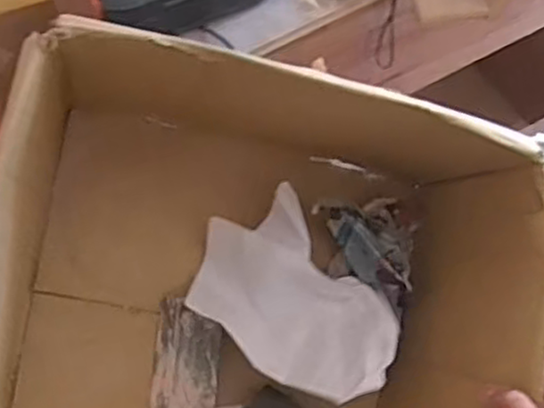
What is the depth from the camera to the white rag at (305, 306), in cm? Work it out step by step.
Edges: (213, 217), (365, 395)
Actual size across the line of sight ≈ 19.4 cm
Size in pixels = √((365 − 213)² + (395 − 217)²) = 234 px
Focal length ≈ 700 px
Distance from the camera = focal length × actual size / size in pixels = 700 × 19.4 / 234 = 58.0 cm
